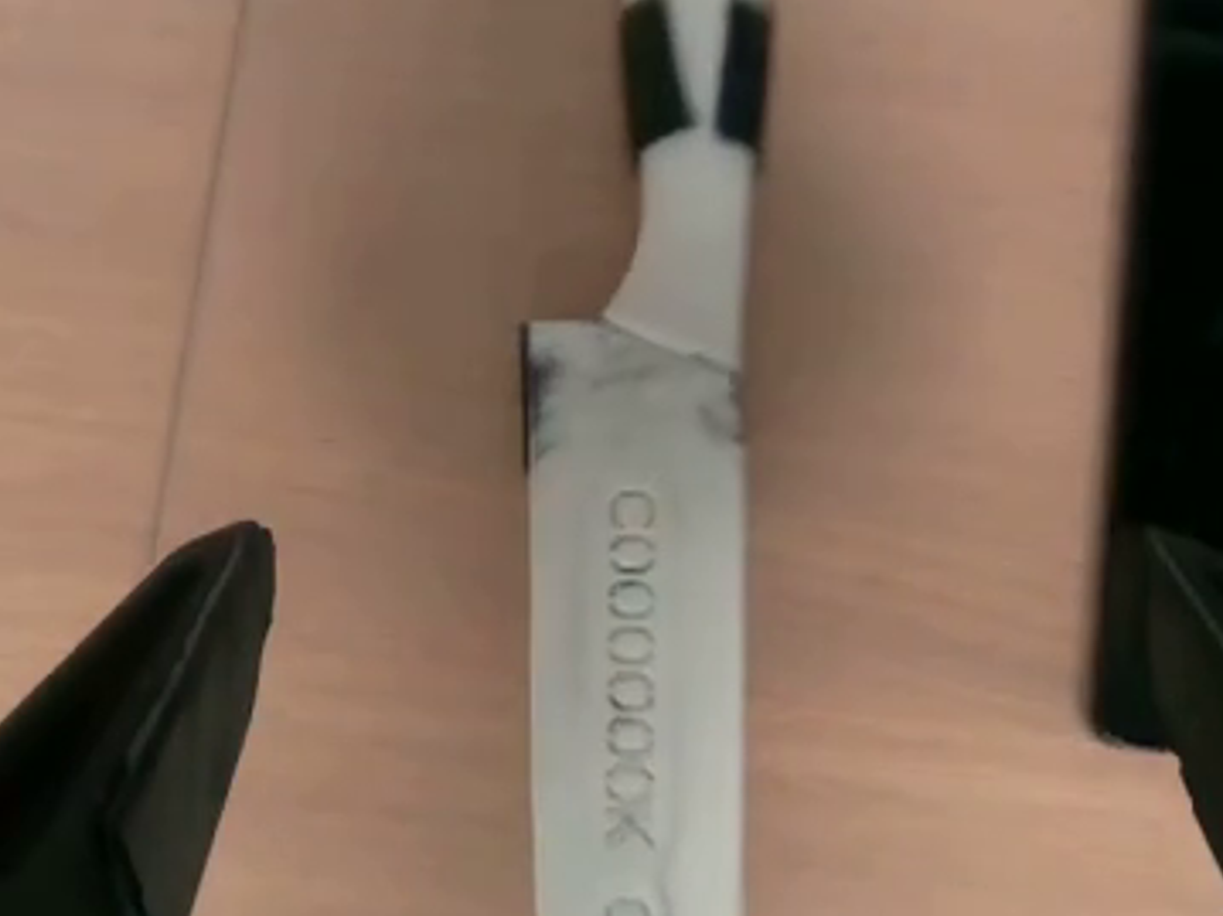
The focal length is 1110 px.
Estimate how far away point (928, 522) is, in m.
0.249
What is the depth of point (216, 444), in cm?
24.6
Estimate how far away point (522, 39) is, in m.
0.263
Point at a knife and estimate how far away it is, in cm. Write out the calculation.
Location: (631, 376)
Edge pixels: (533, 547), (744, 554)
Span in the image = sqrt((744 - 533)^2 + (554 - 547)^2) = 211 px
Real span: about 4.5 cm
Depth = focal length * real span / span in the image = 1110 * 4.5 / 211 = 23.7 cm
